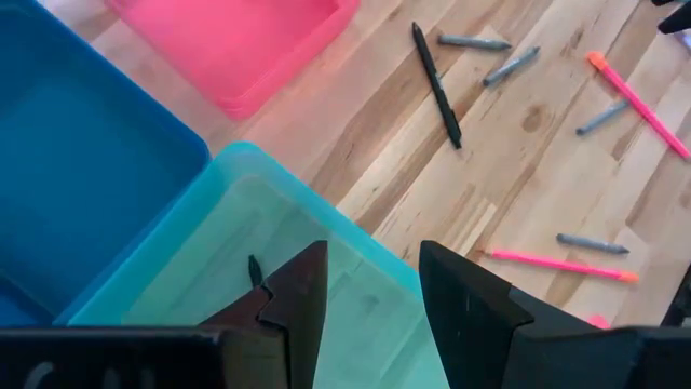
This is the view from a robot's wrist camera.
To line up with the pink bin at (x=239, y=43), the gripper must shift left.
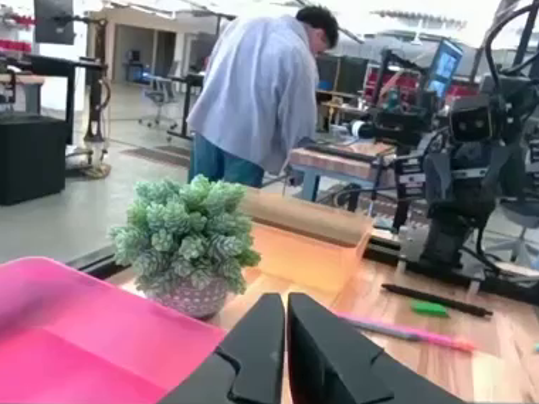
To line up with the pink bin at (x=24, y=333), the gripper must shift left.
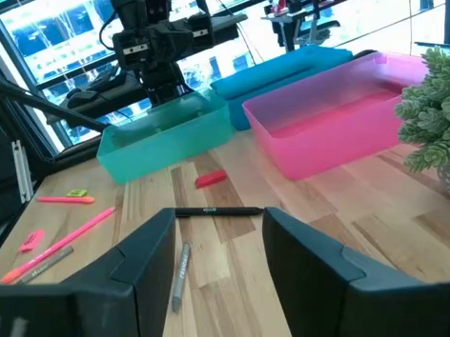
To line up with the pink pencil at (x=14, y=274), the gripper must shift left.
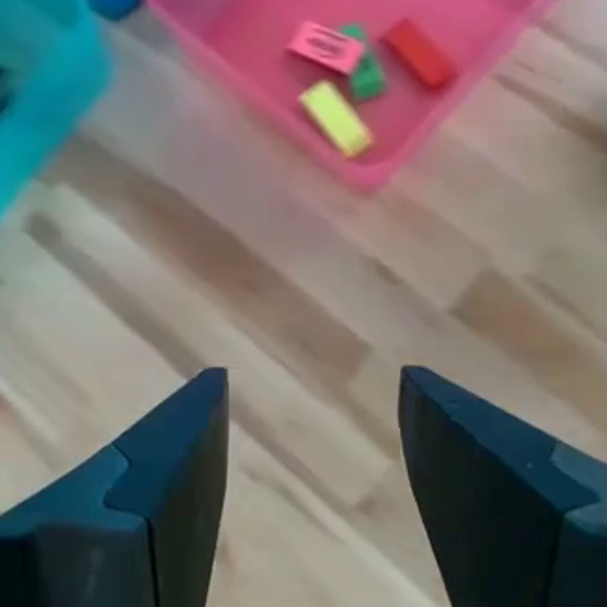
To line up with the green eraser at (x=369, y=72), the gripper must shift right.
